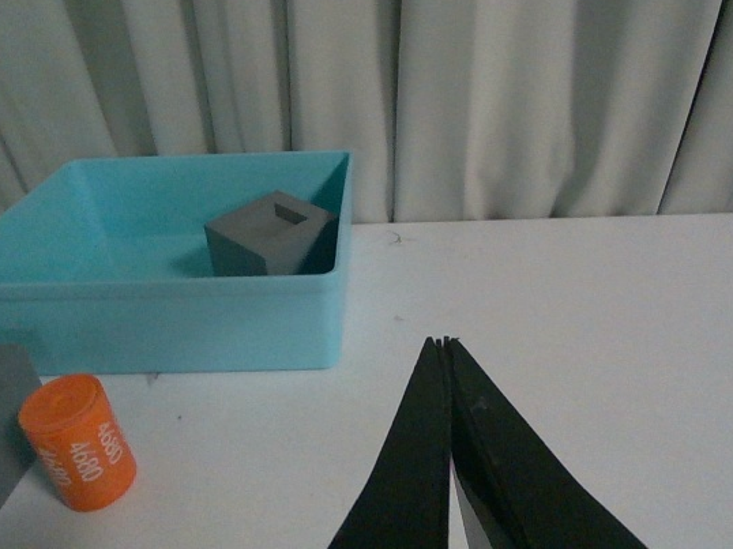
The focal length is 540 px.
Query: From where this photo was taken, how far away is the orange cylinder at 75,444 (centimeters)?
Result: 31.9
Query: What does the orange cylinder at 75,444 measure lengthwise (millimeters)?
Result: 91
